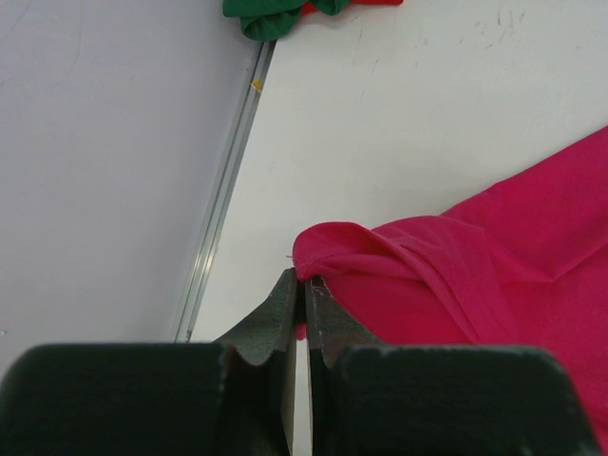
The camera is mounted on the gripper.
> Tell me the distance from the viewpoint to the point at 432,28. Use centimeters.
39.6
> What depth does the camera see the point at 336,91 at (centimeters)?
43.0
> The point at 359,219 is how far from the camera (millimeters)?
385
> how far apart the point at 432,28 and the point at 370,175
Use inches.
6.8
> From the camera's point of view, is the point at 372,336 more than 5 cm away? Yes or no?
Yes
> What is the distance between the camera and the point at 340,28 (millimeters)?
447
